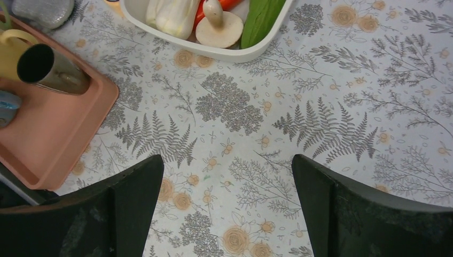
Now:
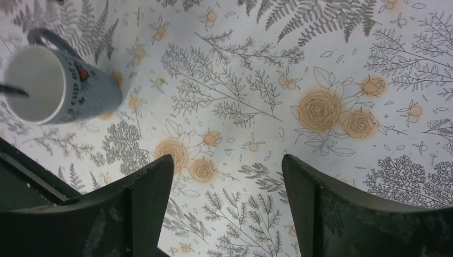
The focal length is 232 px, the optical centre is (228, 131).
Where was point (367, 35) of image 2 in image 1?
[371, 157]
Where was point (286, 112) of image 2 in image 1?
hidden
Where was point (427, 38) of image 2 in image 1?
[409, 161]
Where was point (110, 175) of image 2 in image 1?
[184, 255]
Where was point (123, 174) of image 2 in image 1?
[195, 254]
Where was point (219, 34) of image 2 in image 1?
[271, 152]
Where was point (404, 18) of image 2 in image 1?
[393, 148]
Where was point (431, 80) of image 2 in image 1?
[417, 189]
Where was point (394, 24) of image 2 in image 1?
[387, 152]
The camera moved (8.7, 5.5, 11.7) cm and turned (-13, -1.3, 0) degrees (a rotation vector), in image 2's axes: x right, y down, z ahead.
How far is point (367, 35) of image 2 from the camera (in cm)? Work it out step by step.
Match in image 1: (371, 157)
Lens distortion: small
With the camera's turn undone = (371, 157) rotated by (13, 1.3, 0) degrees = (378, 104)
Parallax in y = 104 - 35 = 69 px
Pixels from centre = 104 - 131 = -27 px
Depth = (focal length * move down - pixels from centre * move ahead) / parallax = (232 * 5.5 - (-27) * 11.7) / 69 = (1276 - (-315.9)) / 69 = 1591.9 / 69 = 23.1 cm
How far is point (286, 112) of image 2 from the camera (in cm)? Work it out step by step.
Match in image 1: hidden, so can't triangulate
Estimated depth ~ 24.4 cm
